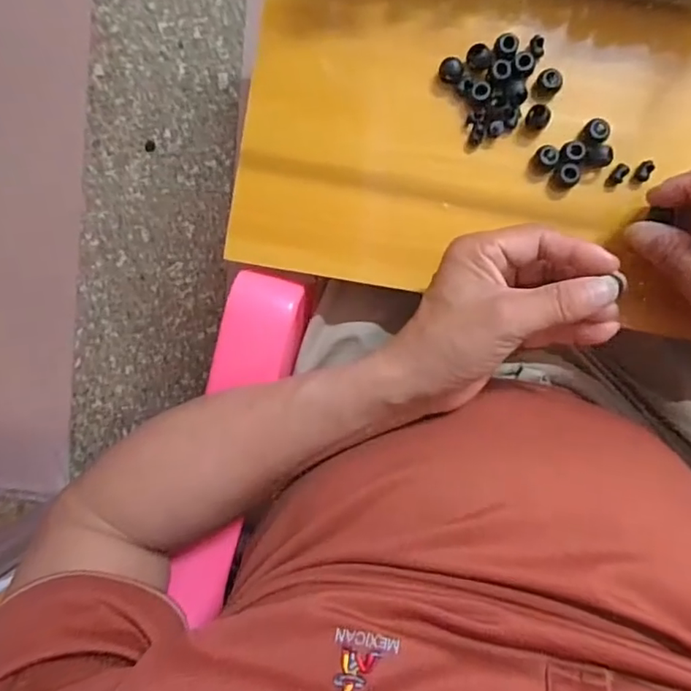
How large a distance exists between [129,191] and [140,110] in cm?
12.9

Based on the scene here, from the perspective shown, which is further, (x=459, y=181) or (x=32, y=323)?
(x=32, y=323)

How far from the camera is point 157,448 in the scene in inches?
13.54

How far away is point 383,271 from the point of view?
37.3 cm

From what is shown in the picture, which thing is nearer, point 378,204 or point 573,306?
point 573,306

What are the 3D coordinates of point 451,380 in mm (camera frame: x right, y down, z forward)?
(58, 19, 301)

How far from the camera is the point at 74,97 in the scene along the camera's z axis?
1183 millimetres

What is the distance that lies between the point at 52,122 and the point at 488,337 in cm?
112.7

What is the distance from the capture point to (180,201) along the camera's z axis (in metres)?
0.889

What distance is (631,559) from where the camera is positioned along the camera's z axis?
0.273 metres

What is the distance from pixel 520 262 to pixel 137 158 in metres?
0.764

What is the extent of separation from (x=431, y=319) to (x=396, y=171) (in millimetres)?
124

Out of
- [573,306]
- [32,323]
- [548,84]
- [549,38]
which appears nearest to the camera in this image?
[573,306]

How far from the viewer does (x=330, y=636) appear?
23.9 cm

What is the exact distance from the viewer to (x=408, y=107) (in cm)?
36.3

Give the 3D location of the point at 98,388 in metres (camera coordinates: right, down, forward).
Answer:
(-0.401, 0.070, 0.896)

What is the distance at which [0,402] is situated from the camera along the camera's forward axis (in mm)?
934

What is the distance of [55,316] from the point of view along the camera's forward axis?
107.6 centimetres

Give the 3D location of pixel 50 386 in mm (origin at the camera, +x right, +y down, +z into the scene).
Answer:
(-542, 74, 1010)

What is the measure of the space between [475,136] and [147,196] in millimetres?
683

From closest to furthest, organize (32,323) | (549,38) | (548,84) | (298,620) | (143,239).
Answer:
(298,620) → (548,84) → (549,38) → (143,239) → (32,323)

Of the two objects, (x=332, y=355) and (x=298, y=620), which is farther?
(x=332, y=355)
